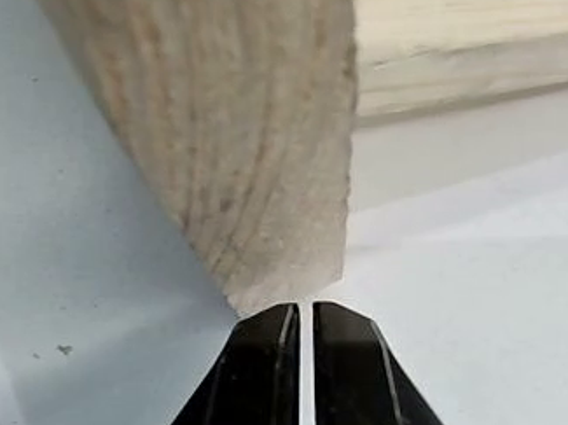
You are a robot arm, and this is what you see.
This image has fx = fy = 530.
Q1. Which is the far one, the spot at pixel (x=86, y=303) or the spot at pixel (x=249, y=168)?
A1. The spot at pixel (x=86, y=303)

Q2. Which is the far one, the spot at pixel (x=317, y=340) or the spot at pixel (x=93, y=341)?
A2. The spot at pixel (x=93, y=341)

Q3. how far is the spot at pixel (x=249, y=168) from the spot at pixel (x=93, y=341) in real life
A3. Roughly 67 millimeters

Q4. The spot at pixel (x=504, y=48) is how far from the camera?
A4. Roughly 115 millimeters

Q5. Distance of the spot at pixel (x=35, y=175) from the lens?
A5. Roughly 131 millimeters

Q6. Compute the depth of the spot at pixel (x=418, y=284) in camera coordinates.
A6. Roughly 123 millimeters

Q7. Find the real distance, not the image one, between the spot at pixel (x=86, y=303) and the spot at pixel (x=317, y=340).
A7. Roughly 61 millimeters

